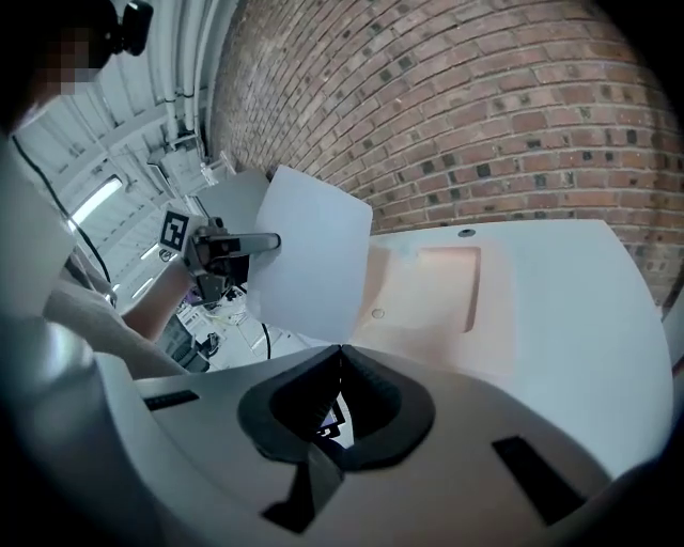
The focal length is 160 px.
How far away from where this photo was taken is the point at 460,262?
36.2 cm

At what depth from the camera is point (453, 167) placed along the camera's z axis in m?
0.42

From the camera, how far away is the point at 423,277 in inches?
15.63

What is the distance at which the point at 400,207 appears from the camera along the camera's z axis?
2.138 feet

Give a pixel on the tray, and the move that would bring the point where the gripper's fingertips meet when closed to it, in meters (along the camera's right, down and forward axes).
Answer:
(434, 288), offset (0.222, -0.005, 0.240)

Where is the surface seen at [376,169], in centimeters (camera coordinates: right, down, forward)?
(14.3, -41.1, 60.4)

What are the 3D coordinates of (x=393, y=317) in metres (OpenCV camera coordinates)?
(0.114, 0.110, 0.340)

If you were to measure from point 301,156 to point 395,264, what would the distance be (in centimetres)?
80.6

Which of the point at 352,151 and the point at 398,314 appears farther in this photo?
the point at 352,151

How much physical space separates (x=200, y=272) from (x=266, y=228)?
122mm

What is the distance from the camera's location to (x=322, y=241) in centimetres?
27.0

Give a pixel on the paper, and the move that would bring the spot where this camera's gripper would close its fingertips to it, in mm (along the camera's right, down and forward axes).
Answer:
(309, 255), offset (-47, -74, 158)

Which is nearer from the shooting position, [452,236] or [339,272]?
[339,272]

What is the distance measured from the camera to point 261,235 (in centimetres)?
22.5

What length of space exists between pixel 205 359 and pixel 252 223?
4.608 ft

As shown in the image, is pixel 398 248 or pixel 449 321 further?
pixel 398 248

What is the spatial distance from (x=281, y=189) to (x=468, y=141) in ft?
1.81

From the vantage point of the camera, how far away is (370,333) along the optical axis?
1.081 feet

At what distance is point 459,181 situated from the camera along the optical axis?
0.44 metres
